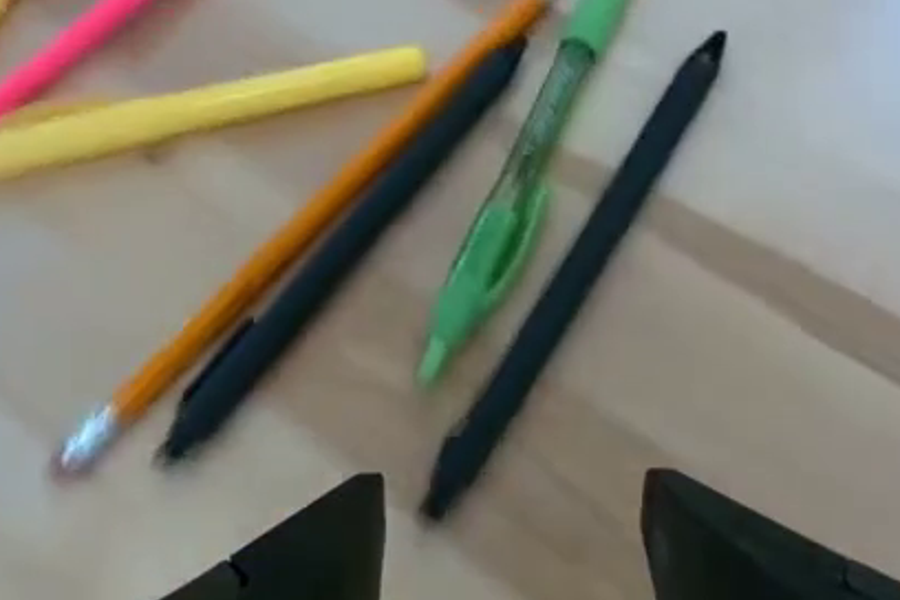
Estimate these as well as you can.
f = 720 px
The gripper tips — how far from the green pen located at (499, 243)?
1: 2.6 cm
2: 8.6 cm
3: 15.6 cm
4: 4.7 cm

2: 8.6 cm

would 3 cm of forward travel leave the gripper short of the orange pencil
1: Yes
2: No

1: Yes

Please tell me the depth of the black pen located at (470, 444) as seen from the camera.
1: 11.3 cm
2: 16.7 cm
3: 5.1 cm
4: 7.6 cm

2: 16.7 cm

Tell me the sideways offset of the black pen located at (470, 444) relative to the end effector.

Left by 0.6 cm.

By how much, and which way, is the orange pencil off to the side of the gripper?
1: right by 9.4 cm
2: left by 9.4 cm

2: left by 9.4 cm

